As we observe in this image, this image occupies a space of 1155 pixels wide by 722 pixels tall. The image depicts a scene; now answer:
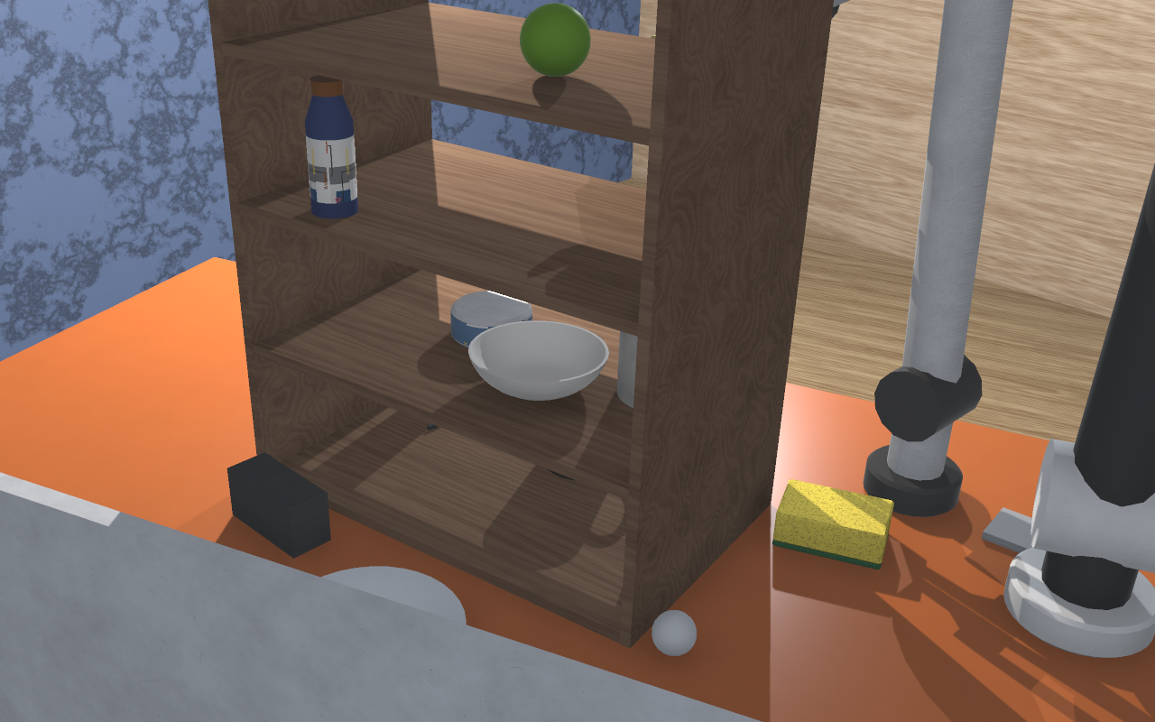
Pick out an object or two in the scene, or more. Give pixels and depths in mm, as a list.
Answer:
- block (279,504): 1131 mm
- can (485,314): 1199 mm

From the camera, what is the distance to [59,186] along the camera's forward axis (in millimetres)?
3171

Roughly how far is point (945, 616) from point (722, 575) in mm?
211

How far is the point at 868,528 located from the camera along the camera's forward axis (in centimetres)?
115.3

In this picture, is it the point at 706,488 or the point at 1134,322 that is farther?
the point at 706,488

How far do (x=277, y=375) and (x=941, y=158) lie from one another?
70.9 centimetres

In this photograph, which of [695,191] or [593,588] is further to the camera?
[593,588]

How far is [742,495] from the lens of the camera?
3.864 ft

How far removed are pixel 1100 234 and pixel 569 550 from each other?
325.0 centimetres

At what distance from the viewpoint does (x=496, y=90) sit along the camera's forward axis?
0.933 m

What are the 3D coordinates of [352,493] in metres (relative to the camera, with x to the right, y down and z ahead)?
(-0.238, 0.140, 1.234)

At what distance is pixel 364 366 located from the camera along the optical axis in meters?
1.162

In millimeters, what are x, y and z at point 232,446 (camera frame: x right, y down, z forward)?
(-394, 97, 1333)

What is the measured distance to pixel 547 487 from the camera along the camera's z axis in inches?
49.42

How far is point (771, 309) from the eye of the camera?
110.3 centimetres

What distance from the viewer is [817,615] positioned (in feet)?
3.591

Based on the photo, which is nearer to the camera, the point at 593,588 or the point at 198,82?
the point at 593,588

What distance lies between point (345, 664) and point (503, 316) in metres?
0.431
